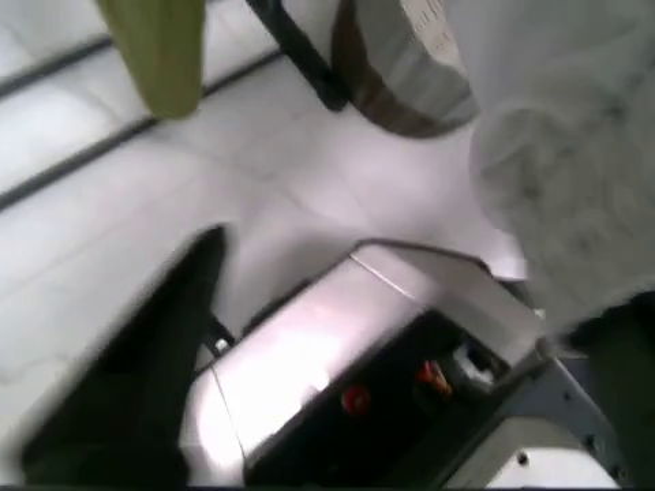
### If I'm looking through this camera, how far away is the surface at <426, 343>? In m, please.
0.50m

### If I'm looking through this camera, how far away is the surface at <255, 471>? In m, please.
0.42m

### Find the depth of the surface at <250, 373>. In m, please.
0.45m

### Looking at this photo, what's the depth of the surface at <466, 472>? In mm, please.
273mm

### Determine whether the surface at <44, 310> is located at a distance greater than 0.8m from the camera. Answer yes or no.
No

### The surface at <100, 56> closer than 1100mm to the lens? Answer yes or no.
Yes

